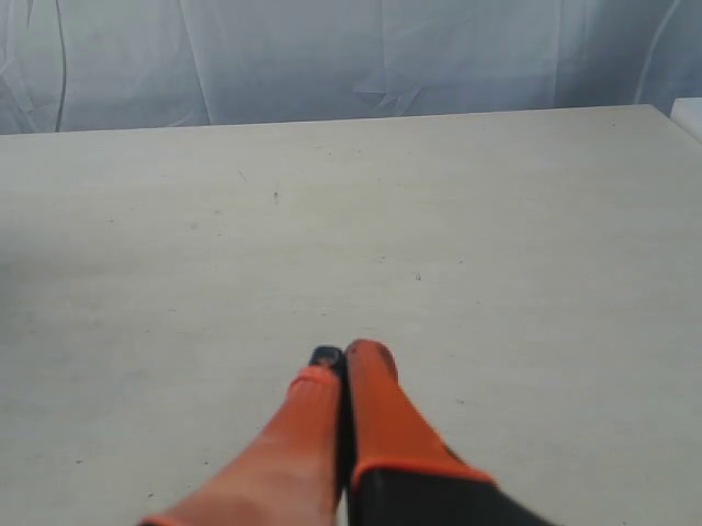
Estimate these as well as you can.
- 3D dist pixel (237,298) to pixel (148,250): 10.5 centimetres
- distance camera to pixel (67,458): 29.7 centimetres
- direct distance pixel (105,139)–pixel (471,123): 41.3 centimetres
